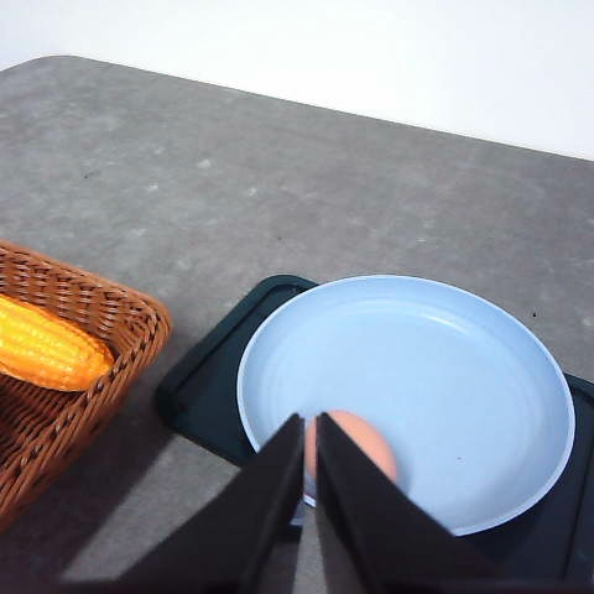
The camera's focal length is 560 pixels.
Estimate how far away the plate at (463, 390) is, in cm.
32.9
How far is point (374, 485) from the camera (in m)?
0.09
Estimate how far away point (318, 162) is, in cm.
61.9
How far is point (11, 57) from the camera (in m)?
0.93
